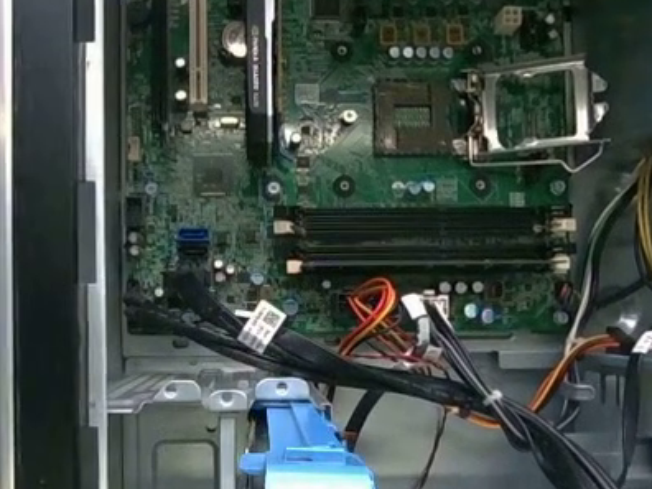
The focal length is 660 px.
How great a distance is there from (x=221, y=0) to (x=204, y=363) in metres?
0.199

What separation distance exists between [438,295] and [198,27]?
191 millimetres

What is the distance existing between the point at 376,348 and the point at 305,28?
18.3 cm

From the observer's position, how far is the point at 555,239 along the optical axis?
0.362 meters

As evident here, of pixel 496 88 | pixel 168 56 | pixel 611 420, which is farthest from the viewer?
pixel 496 88

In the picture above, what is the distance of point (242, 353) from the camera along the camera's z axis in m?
0.286

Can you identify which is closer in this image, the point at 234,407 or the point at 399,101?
the point at 234,407

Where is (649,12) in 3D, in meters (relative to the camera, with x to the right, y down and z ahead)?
(0.148, -0.106, 0.326)

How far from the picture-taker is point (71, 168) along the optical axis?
0.634 feet

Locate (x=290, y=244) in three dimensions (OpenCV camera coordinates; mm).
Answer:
(-19, 0, 351)

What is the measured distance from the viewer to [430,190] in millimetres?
363

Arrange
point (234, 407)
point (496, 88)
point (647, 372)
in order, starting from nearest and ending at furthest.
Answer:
point (234, 407), point (647, 372), point (496, 88)

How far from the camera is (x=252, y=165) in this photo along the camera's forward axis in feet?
1.177

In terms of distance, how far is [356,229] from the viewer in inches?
13.89

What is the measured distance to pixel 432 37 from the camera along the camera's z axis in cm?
37.9

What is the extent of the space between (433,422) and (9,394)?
9.59 inches

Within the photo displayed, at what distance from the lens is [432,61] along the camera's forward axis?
14.83 inches

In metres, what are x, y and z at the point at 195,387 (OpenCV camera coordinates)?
(-0.042, 0.046, 0.207)

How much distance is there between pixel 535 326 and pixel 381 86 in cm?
15.8

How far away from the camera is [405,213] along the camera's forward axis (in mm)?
360

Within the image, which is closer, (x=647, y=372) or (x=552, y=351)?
(x=647, y=372)

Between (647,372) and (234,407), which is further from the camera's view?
(647,372)

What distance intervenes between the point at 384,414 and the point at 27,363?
9.07 inches
